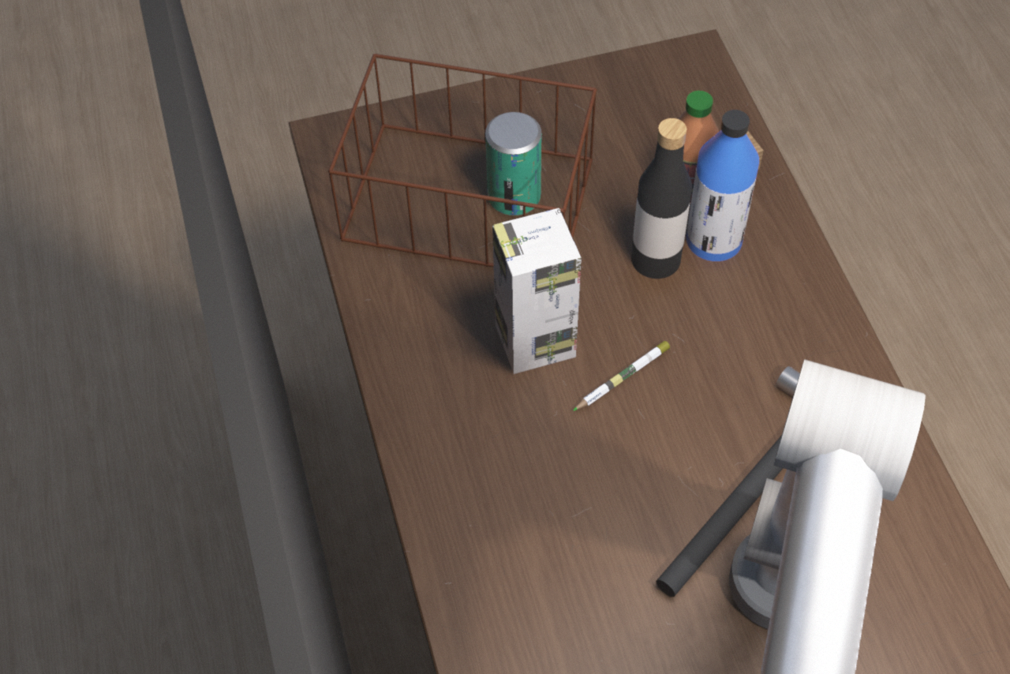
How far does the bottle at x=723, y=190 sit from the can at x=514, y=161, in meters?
0.25
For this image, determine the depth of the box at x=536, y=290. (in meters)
1.48
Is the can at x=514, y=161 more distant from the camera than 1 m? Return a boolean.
True
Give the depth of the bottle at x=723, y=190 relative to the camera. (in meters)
1.58
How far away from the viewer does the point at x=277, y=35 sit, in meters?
2.76
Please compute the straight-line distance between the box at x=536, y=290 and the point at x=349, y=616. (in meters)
0.81
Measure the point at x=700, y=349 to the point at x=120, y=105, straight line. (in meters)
1.49
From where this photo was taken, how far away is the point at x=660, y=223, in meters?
1.59
